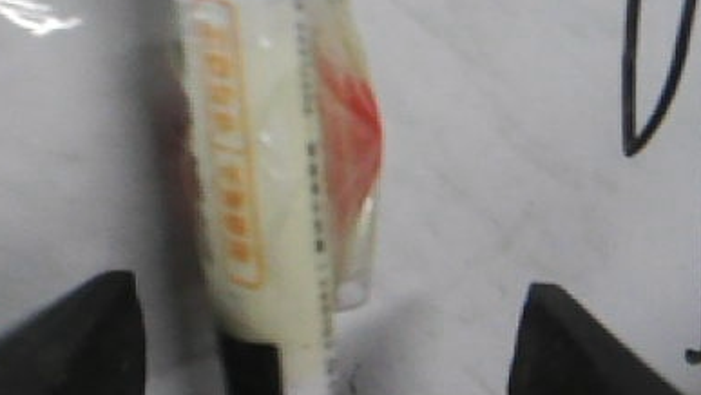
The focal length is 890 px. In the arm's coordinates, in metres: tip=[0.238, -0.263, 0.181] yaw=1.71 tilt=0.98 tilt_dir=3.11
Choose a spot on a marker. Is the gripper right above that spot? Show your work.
Marker: at (247, 234)
Spot straight below the gripper: (326, 342)
Gap right in the image ≈ -0.015 m
Gap up in the image ≈ 0.005 m
Image right, in the arm's axes = (cos(yaw), sin(yaw)) = (cos(1.71), sin(1.71)) = (-0.139, 0.990)
Image up, in the arm's axes = (-sin(yaw), cos(yaw)) = (-0.990, -0.139)
Move = gap right * image right + gap up * image up = -0.015 * (-0.139, 0.990) + 0.005 * (-0.990, -0.139) = (-0.003, -0.016) m
Goal = tip + move = (0.238, -0.263) + (-0.003, -0.016) = (0.235, -0.279) m
Length of the move = sqrt((-0.003)^2 + (-0.016)^2) = 0.016 m
Lined up (within 0.02 m)? 0.016 < 0.02, so yes
